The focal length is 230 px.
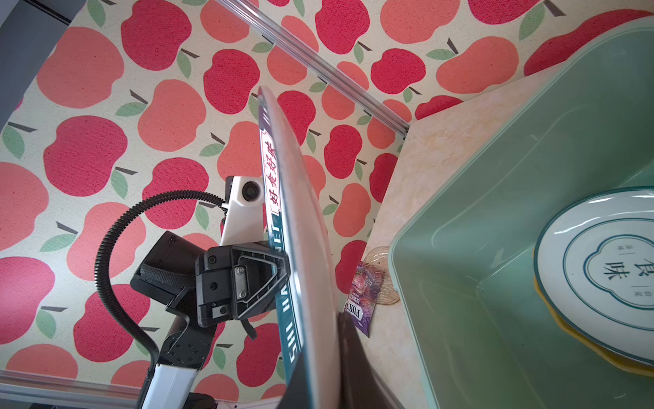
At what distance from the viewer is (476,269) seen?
1.317ft

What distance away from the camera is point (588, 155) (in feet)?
0.965

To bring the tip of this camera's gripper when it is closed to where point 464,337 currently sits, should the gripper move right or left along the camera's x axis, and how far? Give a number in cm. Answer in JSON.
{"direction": "right", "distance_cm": 18.6}

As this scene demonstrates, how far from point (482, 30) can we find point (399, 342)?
0.663 meters

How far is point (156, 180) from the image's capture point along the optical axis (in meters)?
0.609

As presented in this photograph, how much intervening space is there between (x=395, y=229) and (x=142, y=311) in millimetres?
722

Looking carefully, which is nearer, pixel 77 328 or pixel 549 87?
pixel 549 87

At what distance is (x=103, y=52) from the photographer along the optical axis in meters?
0.564

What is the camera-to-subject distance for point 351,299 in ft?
2.241

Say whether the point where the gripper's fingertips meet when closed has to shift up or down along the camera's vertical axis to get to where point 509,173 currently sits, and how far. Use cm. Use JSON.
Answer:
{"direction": "up", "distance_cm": 7.7}

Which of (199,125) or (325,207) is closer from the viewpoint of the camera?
(199,125)

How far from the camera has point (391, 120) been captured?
874mm

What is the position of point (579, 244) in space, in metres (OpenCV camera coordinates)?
(0.328, 0.062, 0.300)

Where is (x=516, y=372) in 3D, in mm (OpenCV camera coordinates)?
(257, 230, 315)

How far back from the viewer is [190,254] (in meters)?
0.279

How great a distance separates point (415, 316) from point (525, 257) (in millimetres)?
226

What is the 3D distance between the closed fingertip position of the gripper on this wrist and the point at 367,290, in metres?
0.590

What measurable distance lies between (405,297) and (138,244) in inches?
26.30

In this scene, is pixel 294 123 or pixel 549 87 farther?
pixel 294 123

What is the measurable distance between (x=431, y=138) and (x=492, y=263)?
426 millimetres

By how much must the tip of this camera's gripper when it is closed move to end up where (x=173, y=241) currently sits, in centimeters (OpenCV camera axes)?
(-18.8, 0.2, 17.9)

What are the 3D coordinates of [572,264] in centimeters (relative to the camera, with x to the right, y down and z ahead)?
(31.8, 8.6, 30.0)

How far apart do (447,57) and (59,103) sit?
0.937m

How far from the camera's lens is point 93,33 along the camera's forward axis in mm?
557

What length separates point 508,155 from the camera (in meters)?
0.298
